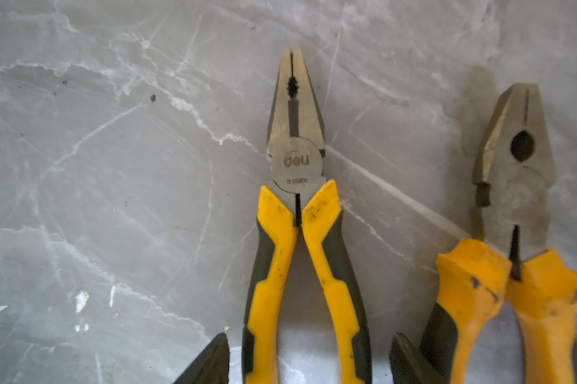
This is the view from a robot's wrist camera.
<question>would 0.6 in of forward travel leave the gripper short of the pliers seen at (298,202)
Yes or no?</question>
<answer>Yes.</answer>
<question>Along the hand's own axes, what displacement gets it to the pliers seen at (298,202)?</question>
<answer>0.1 in left / 1.9 in up / 1.0 in forward.</answer>
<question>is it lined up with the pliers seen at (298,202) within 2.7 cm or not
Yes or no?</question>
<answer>No.</answer>
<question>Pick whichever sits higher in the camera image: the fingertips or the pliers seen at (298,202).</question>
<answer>The pliers seen at (298,202).</answer>
